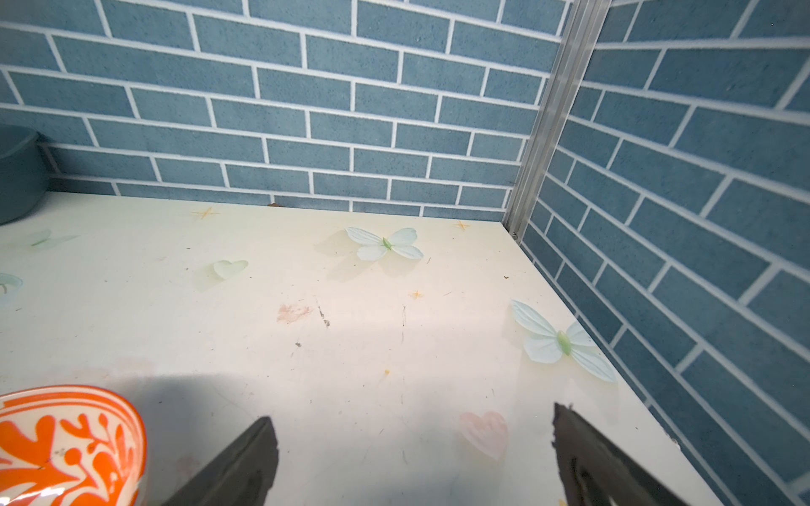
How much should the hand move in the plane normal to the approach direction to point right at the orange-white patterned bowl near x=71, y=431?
17.0 centimetres to the left, then 4.6 centimetres down
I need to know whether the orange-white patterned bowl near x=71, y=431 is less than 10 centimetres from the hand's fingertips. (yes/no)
no
